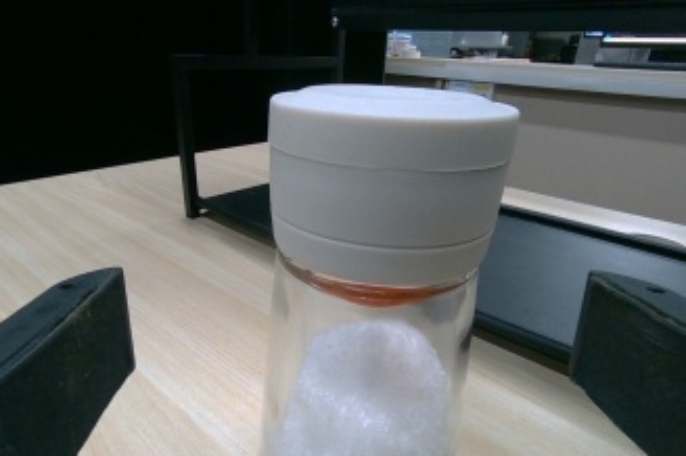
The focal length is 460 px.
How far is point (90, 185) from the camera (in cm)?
51.1
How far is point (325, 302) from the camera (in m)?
0.107
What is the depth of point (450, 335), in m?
0.111
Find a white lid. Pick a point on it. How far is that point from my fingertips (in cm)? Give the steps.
Where the fingertips would meet: at (343, 277), depth ≈ 11.2 cm
White lid: at (392, 153), depth ≈ 8.7 cm
Forward = object depth - fingertip depth = 8.7 - 11.2 = -2.5 cm
Right of the fingertips ≈ 0.7 cm
Down from the fingertips ≈ -2.5 cm
Total distance = sqrt(forward^2 + right^2 + down^2) = sqrt((-2.5)^2 + 0.7^2 + (-2.5)^2) = 3.6 cm
